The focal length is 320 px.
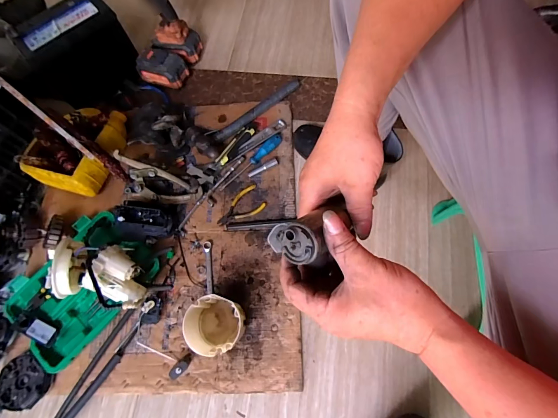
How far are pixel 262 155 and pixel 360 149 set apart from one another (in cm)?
53.2

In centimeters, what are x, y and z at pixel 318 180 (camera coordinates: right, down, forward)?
(3.6, -2.6, 29.0)

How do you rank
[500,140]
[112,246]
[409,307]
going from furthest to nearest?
[112,246]
[500,140]
[409,307]

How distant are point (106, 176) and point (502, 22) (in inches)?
32.05

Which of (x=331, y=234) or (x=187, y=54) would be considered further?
(x=187, y=54)

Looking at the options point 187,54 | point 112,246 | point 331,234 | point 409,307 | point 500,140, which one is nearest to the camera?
point 409,307

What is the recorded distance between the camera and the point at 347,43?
0.433 m

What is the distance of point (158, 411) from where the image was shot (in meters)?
0.632

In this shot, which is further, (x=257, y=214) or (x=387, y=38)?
(x=257, y=214)

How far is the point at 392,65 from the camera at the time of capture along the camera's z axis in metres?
0.281

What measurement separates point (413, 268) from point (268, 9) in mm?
901

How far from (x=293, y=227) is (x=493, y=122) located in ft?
0.821

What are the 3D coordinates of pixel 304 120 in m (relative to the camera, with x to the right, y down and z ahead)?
(0.069, -0.238, 0.849)

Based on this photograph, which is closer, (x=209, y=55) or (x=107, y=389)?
(x=107, y=389)

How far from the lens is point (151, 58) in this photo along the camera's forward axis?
0.855 m

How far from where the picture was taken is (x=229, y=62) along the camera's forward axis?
0.949 meters

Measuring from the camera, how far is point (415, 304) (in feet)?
0.750

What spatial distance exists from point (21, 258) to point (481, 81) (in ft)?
3.168

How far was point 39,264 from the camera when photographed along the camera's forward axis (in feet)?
2.440

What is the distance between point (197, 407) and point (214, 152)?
0.546 meters

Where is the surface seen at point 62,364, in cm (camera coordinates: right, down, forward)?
(-44.1, 31.8, 64.7)

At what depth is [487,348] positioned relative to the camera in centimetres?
22.0

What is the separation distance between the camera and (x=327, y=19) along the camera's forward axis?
1001 mm
